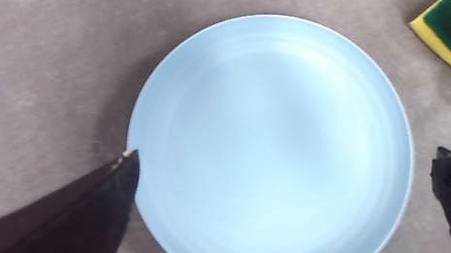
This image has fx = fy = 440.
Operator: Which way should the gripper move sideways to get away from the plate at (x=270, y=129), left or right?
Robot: right
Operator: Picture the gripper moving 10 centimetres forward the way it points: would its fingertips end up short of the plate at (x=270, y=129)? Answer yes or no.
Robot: yes
